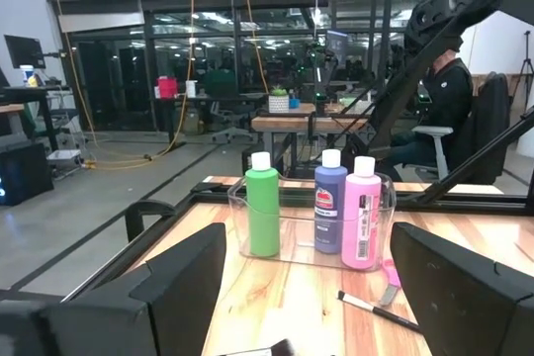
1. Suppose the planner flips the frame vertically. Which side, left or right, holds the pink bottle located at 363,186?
Right
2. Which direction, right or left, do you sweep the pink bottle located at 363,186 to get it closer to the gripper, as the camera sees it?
Left
